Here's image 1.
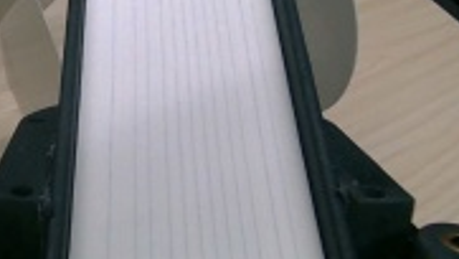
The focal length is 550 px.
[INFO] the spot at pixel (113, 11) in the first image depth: 10.6 centimeters
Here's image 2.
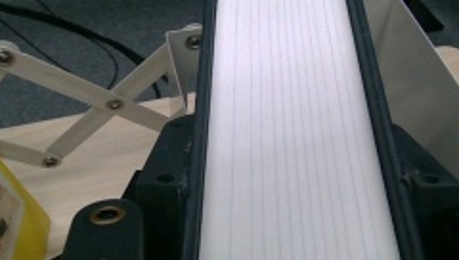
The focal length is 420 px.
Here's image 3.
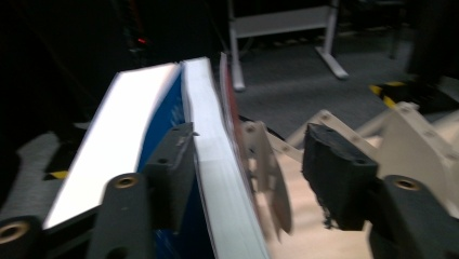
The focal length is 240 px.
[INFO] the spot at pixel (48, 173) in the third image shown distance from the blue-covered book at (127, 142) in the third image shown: 148.3 centimeters
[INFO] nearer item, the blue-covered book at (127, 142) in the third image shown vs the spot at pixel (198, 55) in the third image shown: The blue-covered book at (127, 142) in the third image shown
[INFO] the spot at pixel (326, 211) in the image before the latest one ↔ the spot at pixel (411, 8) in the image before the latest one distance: 164.0 centimeters
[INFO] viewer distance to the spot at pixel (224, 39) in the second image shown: 11.0 centimeters
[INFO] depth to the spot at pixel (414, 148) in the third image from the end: 39.2 centimeters
